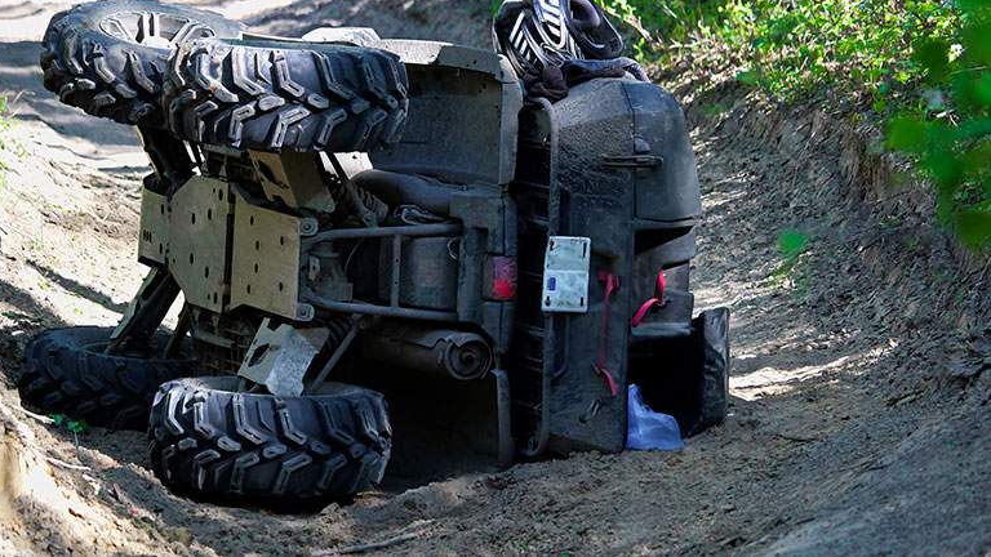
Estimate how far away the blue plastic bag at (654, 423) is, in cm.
1245.3
